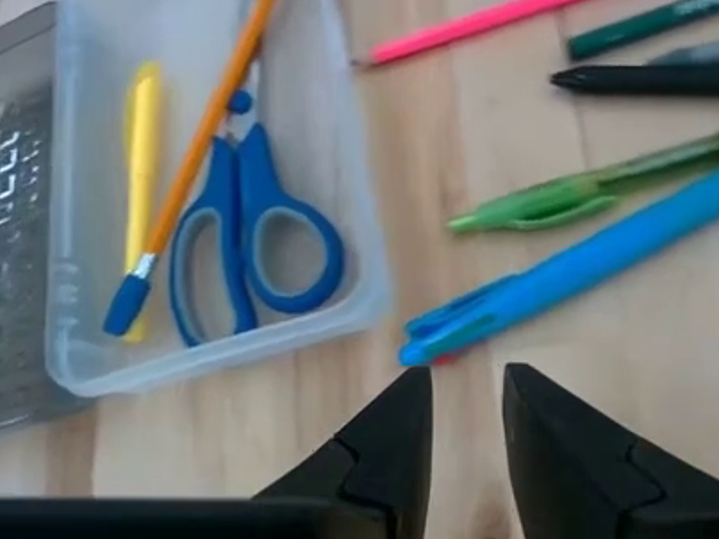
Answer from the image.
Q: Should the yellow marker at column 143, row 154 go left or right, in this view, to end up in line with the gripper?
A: Right.
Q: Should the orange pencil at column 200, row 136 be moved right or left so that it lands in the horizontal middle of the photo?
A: Right.
